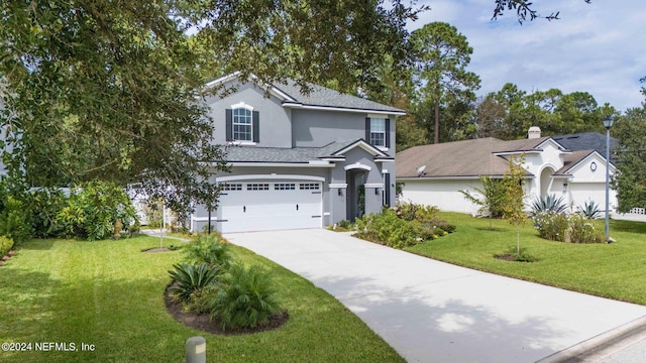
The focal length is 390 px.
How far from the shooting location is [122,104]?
10.6 ft

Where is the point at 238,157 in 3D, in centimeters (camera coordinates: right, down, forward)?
(-337, -95, 1571)

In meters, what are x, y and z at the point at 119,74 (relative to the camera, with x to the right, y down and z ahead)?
(-1.61, -0.85, 3.10)

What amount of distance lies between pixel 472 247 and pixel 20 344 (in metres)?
11.2

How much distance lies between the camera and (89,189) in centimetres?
387

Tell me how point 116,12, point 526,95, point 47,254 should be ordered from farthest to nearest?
point 526,95
point 47,254
point 116,12

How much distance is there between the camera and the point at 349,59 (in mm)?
4832

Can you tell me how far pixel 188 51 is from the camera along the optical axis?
436cm

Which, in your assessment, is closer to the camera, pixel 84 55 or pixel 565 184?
pixel 84 55

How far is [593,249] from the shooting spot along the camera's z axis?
11.6 meters

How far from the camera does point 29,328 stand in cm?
532

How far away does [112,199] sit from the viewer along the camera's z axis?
3559 mm

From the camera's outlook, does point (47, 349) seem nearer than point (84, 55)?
No

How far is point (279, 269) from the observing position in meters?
9.22

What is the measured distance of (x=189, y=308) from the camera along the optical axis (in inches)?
241

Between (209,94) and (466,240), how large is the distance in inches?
417

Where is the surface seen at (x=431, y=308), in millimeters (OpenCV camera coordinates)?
(1850, 2159, 6699)

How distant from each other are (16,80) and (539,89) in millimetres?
53854

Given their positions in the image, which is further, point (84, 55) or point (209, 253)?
point (209, 253)

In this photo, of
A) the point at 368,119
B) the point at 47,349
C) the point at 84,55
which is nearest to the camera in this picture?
the point at 84,55

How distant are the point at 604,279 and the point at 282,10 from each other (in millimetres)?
8572

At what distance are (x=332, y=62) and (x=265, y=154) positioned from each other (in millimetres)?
12076

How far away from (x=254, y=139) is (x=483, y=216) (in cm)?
1310
